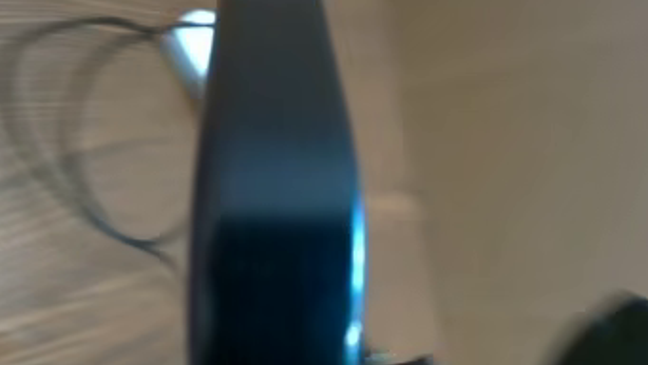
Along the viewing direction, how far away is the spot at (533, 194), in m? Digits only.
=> 0.976
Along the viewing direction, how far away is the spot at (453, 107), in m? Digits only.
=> 1.021
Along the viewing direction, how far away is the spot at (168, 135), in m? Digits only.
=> 0.583
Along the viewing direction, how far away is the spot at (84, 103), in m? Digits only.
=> 0.504
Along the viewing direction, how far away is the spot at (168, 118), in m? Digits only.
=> 0.586
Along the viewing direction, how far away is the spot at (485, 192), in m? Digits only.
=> 1.011
